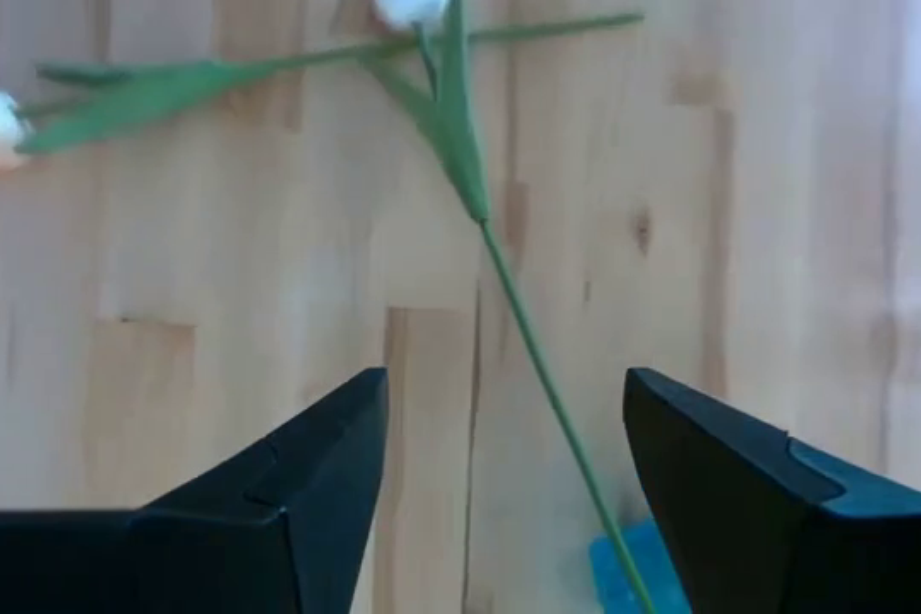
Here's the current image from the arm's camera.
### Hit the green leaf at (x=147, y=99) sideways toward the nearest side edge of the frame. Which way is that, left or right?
left

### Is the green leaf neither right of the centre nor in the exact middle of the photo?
yes

